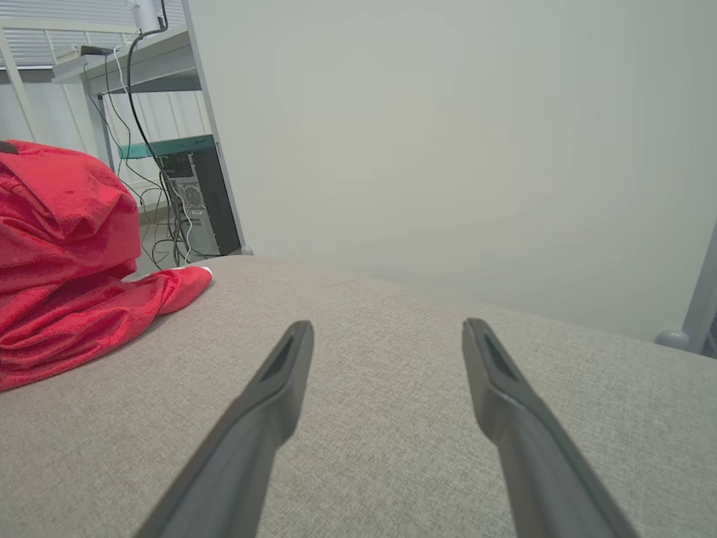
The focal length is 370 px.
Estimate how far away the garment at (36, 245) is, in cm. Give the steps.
Physical size: about 17.0 cm
Opposite edges: (11, 154), (70, 368)
Size in pixels = sqrt((70 - 11)^2 + (368 - 154)^2) = 222 px
Distance = focal length * physical size / size in pixels = 370 * 17.0 / 222 = 28.3 cm
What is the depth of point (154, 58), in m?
0.89
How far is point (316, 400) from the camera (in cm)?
22.2
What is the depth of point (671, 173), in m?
0.43
